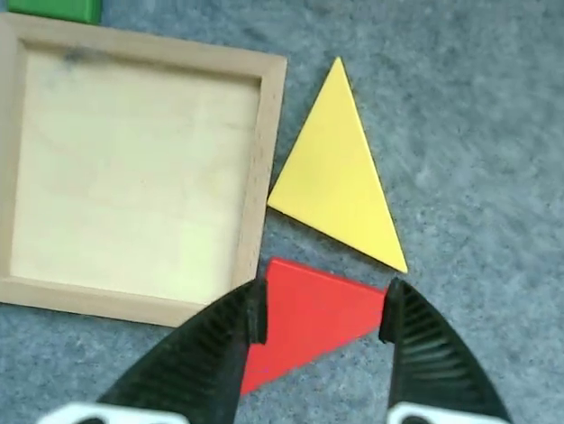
Would you say point (552, 59) is behind point (215, 333), depth-wise, from the camera's view?
Answer: Yes
what depth is point (44, 348) at
Answer: 19.4 cm
what is distance of point (218, 267) to the camera
Answer: 18.6 cm
What's the depth to point (269, 245)?
Answer: 18.7 cm
So how far away from us is point (328, 21) in this picture?
Answer: 17.8 cm
